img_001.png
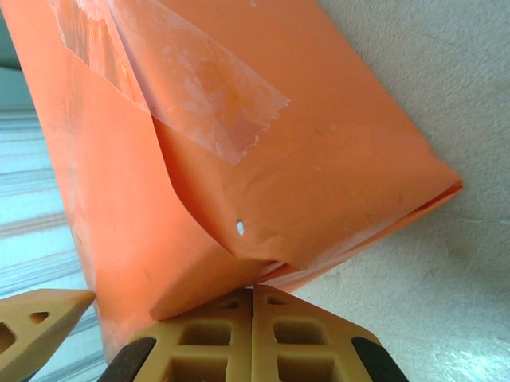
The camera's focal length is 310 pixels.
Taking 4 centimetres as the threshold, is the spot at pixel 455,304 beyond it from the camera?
yes
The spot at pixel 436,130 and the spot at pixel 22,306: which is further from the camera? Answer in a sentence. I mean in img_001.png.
For the spot at pixel 436,130 versus the spot at pixel 22,306, the deeper object is the spot at pixel 22,306.
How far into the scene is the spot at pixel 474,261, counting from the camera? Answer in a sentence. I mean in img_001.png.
As far as I can tell, the spot at pixel 474,261 is 8 centimetres from the camera.
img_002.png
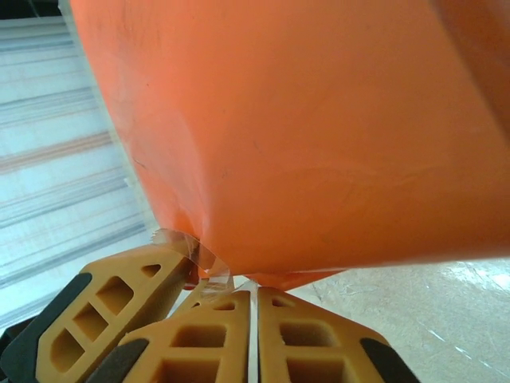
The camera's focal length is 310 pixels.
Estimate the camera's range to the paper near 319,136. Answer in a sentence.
The distance between the lens and the paper near 319,136 is 4 centimetres.
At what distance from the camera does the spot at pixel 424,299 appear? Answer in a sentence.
Looking through the camera, the spot at pixel 424,299 is about 13 centimetres away.
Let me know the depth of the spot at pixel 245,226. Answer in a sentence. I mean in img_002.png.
The spot at pixel 245,226 has a depth from the camera of 6 centimetres.
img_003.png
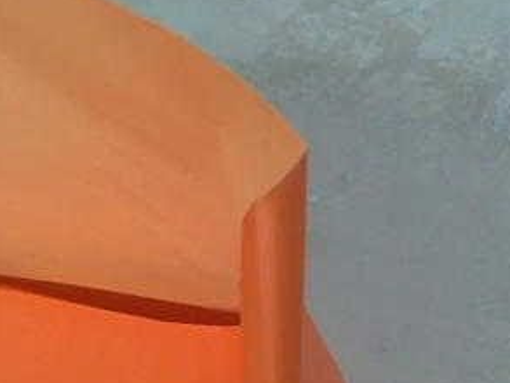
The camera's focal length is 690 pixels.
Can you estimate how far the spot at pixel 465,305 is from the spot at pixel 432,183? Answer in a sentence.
Measured point to point, the spot at pixel 432,183 and the spot at pixel 465,305 are 6 centimetres apart.
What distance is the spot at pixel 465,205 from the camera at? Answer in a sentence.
Measured from the camera, the spot at pixel 465,205 is 28 centimetres away.
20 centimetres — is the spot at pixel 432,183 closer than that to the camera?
no
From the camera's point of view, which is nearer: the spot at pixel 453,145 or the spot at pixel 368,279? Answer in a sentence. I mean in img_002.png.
Comparing how far the spot at pixel 453,145 and the spot at pixel 368,279 are from the camera, the nearer is the spot at pixel 453,145.
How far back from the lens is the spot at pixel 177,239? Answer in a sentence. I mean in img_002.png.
The distance from the camera to the spot at pixel 177,239 comes out to 12 centimetres.
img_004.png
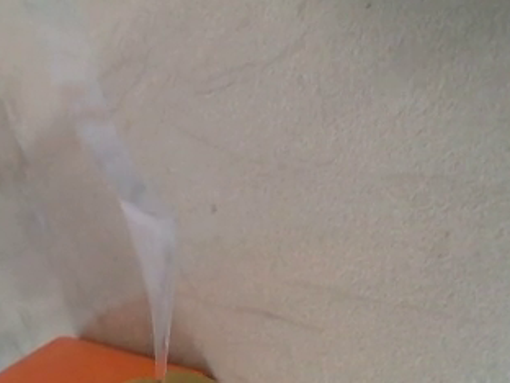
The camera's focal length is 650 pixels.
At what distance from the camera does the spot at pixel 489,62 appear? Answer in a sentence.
The range from the camera to the spot at pixel 489,62 is 11 centimetres.
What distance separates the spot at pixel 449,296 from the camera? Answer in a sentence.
Looking through the camera, the spot at pixel 449,296 is about 14 centimetres away.
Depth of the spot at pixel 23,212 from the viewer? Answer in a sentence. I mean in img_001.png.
In camera coordinates, the spot at pixel 23,212 has a depth of 64 centimetres.
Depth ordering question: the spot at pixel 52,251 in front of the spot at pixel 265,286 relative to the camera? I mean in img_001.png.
no
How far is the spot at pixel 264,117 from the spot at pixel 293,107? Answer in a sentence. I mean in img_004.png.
The real-world distance between the spot at pixel 264,117 and the spot at pixel 293,107 is approximately 1 centimetre.
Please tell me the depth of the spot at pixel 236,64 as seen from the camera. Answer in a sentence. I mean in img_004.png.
The depth of the spot at pixel 236,64 is 16 centimetres.
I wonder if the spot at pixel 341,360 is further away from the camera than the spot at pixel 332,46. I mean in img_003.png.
no
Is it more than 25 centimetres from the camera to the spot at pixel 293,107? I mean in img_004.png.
no
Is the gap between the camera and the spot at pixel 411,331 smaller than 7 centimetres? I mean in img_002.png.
no
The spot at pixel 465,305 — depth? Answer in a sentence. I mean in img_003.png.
The depth at the spot at pixel 465,305 is 26 centimetres.
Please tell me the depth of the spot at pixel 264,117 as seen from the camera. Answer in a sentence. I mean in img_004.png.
Relative to the camera, the spot at pixel 264,117 sits at a depth of 16 centimetres.
